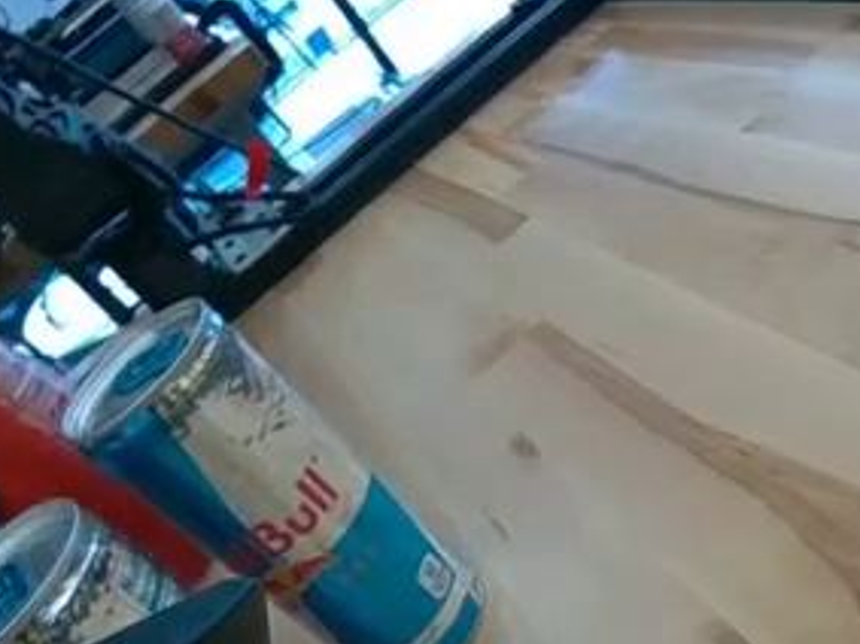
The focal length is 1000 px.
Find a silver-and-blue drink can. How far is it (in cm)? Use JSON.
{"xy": [189, 420], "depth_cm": 25.6}
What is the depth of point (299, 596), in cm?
30.1
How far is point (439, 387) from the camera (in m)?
0.469
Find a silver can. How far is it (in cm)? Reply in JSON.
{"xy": [56, 587], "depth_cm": 20.9}
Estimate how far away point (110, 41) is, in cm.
209.4
